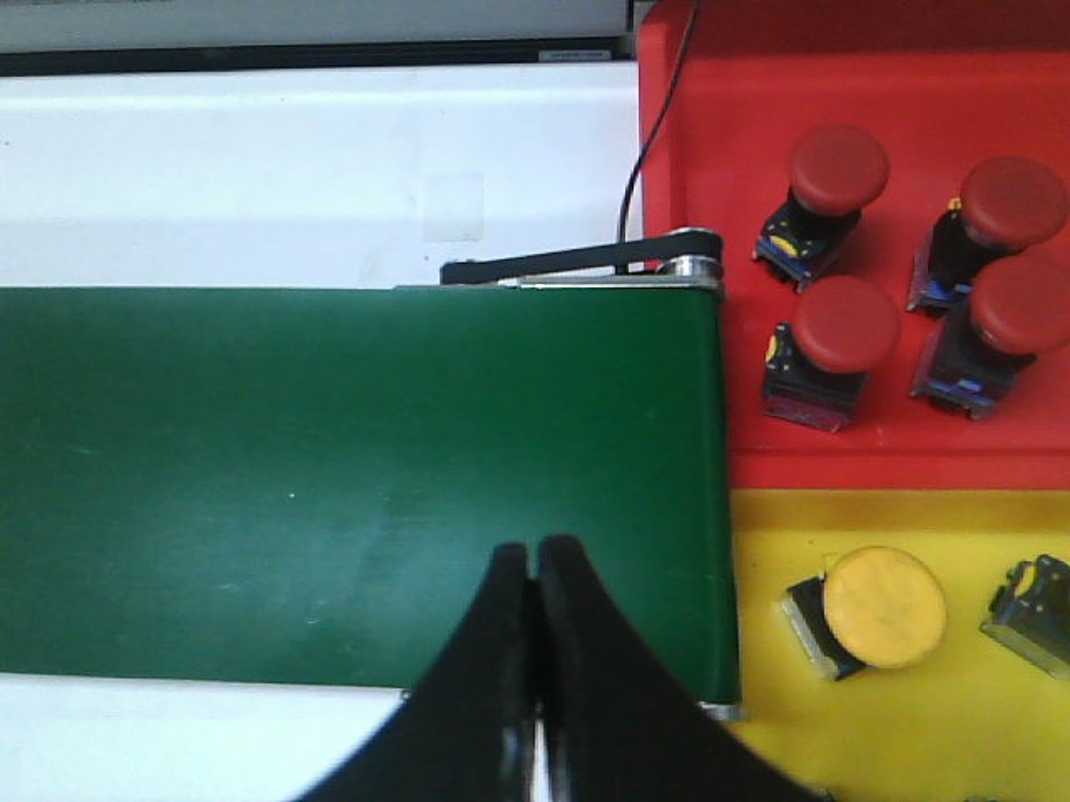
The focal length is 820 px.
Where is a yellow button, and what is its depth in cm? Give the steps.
Pixel: (886, 609)
Opposite edges: (844, 647), (925, 566)
Span in the image = sqrt((925 - 844)^2 + (647 - 566)^2) = 115 px
Real span: about 3.7 cm
Depth = focal length * real span / span in the image = 820 * 3.7 / 115 = 26.4 cm
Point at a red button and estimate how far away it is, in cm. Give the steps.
Pixel: (845, 321)
Opposite edges: (809, 289), (880, 359)
Span in the image = sqrt((880 - 809)^2 + (359 - 289)^2) = 100 px
Real span: about 3.6 cm
Depth = focal length * real span / span in the image = 820 * 3.6 / 100 = 29.5 cm
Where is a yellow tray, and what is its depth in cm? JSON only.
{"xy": [972, 722], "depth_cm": 31.5}
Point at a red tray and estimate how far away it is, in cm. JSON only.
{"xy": [957, 82], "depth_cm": 42.0}
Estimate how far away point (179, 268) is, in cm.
42.3
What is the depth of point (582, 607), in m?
0.092
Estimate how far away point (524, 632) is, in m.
0.088
